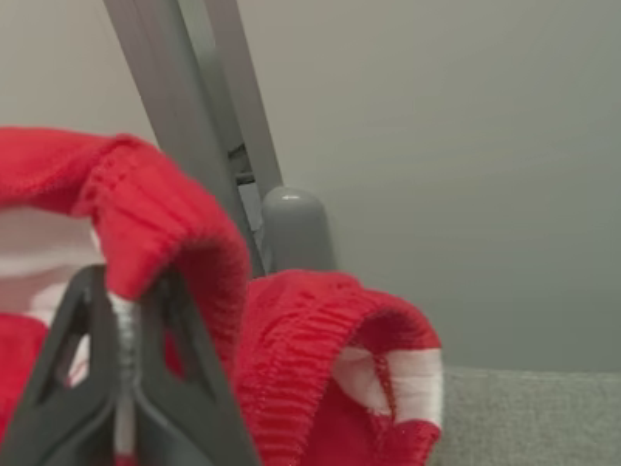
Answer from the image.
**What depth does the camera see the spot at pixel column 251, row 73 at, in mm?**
439 millimetres

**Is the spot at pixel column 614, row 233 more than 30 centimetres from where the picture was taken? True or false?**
True

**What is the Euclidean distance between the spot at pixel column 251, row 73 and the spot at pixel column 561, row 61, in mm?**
154 millimetres

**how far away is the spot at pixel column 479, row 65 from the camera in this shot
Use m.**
0.409 metres

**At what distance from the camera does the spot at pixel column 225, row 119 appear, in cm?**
45.9 centimetres

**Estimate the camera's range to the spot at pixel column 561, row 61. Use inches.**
15.7 inches

